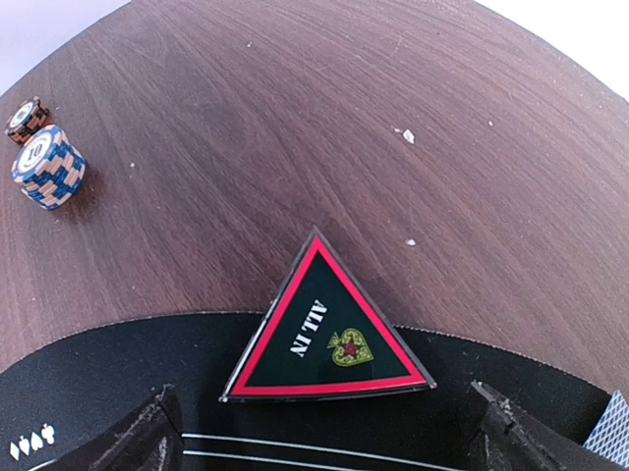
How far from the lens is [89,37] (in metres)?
0.247

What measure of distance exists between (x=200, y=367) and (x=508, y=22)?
30.7 cm

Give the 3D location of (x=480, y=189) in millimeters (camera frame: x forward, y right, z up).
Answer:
(135, 71, 19)

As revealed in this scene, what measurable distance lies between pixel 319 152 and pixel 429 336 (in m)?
0.091

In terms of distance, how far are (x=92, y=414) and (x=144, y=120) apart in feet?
0.519

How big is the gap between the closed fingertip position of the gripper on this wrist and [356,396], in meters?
0.011

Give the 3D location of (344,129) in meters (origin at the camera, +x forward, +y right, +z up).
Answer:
(0.154, 0.012, 0.050)

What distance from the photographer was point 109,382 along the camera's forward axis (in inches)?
4.19

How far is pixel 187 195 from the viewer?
144mm

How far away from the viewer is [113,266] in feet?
0.431

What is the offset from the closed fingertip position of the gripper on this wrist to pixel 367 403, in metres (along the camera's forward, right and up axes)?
(0.008, 0.014, -0.002)

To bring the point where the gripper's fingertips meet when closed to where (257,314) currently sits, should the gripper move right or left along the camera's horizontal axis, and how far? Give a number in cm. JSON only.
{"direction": "left", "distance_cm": 2.4}

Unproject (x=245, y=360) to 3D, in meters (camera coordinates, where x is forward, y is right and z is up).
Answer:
(0.101, -0.024, -0.041)

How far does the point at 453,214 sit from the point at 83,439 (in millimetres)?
183

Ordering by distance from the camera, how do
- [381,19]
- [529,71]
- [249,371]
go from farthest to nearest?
[381,19] → [529,71] → [249,371]

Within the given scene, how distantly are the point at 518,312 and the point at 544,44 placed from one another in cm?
21.5

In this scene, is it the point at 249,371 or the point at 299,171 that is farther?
the point at 299,171

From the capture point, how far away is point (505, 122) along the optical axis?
0.497ft

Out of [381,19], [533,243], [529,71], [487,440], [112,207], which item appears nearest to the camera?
[487,440]

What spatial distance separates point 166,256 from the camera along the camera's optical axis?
13.1 centimetres

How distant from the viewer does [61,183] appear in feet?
0.472

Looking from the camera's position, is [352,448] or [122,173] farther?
[122,173]

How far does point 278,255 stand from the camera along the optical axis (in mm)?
128

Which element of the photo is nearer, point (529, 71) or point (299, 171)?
point (299, 171)

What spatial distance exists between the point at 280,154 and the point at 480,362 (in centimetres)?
12.0

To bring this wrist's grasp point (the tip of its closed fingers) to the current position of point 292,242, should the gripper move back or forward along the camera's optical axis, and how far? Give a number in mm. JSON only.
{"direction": "forward", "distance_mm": 38}

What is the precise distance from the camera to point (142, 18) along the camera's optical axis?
0.800ft
